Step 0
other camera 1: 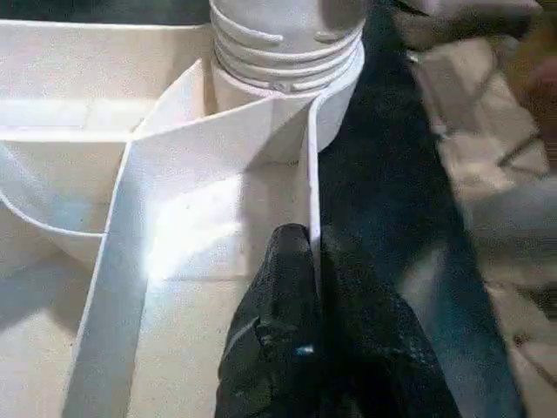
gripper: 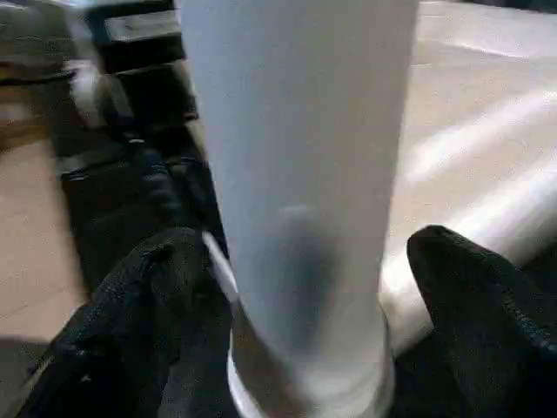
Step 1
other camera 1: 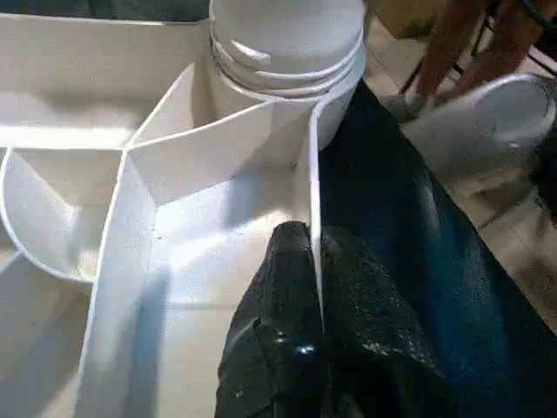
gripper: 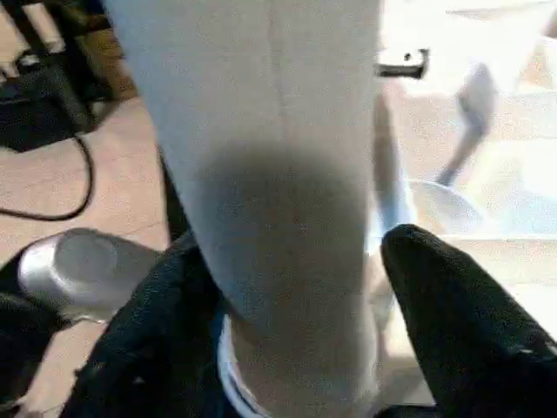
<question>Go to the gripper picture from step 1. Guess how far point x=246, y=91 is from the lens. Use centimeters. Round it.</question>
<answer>5 cm</answer>
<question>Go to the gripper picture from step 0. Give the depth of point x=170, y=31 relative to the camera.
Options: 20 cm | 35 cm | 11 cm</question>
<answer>20 cm</answer>
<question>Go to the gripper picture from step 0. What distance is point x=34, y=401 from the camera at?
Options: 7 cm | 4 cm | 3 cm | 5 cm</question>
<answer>5 cm</answer>
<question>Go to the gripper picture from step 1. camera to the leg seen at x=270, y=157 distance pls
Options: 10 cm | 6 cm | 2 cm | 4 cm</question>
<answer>6 cm</answer>
